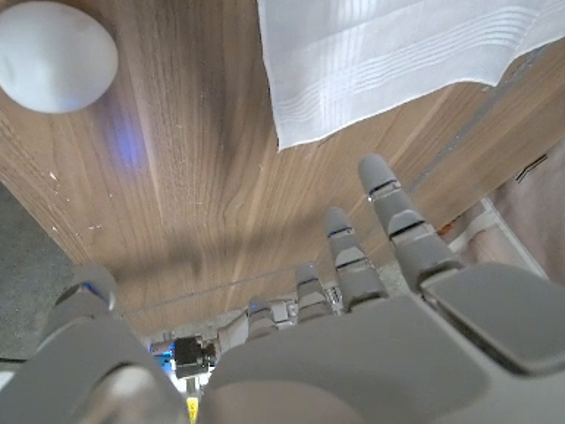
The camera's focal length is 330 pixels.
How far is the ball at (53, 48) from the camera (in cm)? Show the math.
Real span ~ 4.9 cm
Endpoints: (17, 103), (79, 10)
Span in the image = sqrt((79 - 17)**2 + (103 - 10)**2) = 112 px
Depth = focal length * real span / span in the image = 330 * 4.9 / 112 = 14.4 cm
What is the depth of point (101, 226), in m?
0.34
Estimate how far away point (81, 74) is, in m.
0.15
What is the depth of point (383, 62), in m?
0.25
